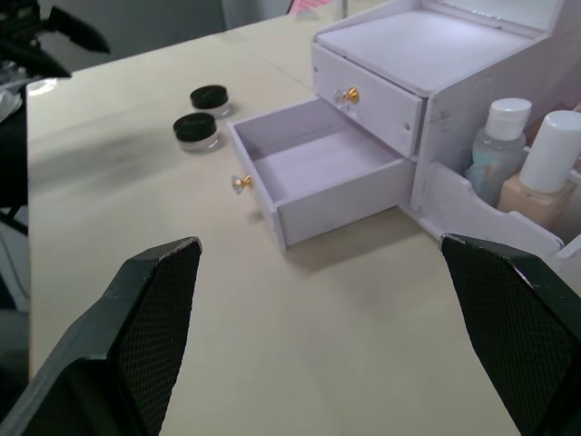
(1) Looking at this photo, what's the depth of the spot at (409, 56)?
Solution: 28.9 cm
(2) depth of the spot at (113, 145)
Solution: 47.0 cm
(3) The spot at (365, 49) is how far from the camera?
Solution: 30.9 cm
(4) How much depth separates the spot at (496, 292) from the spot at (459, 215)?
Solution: 19.4 cm
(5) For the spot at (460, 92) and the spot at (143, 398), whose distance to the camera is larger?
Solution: The spot at (460, 92)
